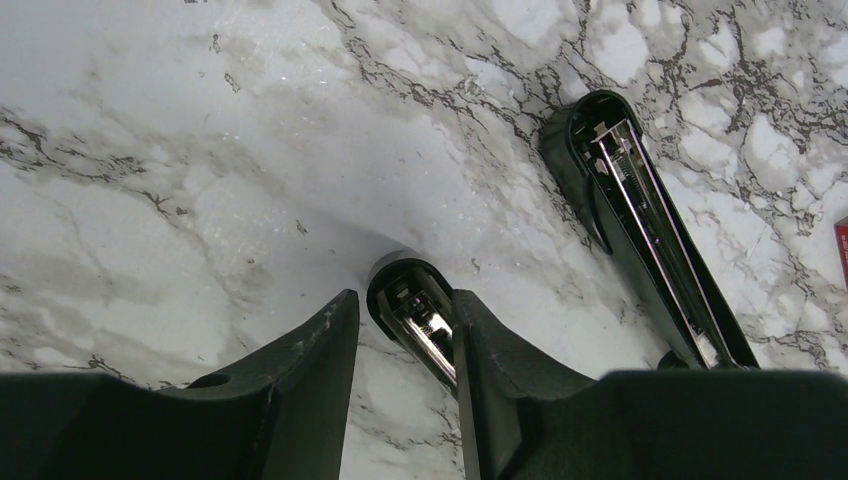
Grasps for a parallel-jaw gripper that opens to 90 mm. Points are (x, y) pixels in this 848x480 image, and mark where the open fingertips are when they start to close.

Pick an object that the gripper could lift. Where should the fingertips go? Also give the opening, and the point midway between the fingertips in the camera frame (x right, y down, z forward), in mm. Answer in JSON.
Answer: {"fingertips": [[557, 265], [689, 184]], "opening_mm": 65, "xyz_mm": [81, -9, 178]}

